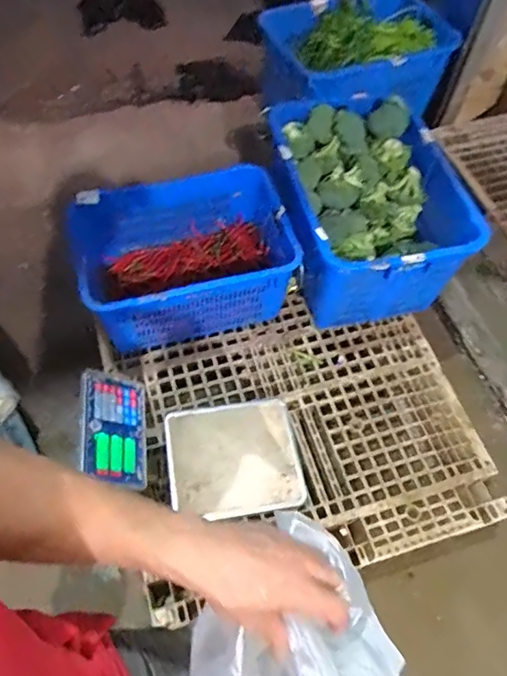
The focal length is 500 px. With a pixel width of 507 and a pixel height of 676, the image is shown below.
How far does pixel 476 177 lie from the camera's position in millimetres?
1991

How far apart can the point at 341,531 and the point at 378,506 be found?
128 mm

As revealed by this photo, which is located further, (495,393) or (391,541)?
(495,393)

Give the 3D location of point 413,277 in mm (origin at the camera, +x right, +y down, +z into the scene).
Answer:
(428, -160, 1371)

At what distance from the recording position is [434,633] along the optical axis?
4.416ft

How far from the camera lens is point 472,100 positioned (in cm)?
213.5

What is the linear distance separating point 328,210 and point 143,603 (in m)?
1.191

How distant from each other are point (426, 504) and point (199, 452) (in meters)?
0.617

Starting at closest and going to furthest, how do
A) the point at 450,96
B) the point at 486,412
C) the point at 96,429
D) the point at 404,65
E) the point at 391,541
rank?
1. the point at 96,429
2. the point at 391,541
3. the point at 486,412
4. the point at 404,65
5. the point at 450,96

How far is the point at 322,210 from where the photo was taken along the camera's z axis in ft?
5.082

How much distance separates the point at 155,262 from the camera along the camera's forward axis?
161.7 cm

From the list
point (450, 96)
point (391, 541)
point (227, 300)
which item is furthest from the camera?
point (450, 96)

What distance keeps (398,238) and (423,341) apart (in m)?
0.326

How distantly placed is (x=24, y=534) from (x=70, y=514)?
36mm

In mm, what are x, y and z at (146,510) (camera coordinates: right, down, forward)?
(-91, 146, 419)

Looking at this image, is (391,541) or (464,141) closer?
(391,541)

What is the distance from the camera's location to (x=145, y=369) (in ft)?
4.923

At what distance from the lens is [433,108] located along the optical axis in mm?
2111

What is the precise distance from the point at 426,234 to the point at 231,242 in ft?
2.028

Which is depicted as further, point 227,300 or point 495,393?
point 495,393

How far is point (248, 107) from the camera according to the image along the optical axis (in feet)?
7.232

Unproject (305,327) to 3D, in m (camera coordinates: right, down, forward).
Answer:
(0.161, -0.033, 1.586)

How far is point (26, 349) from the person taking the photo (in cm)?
184.5
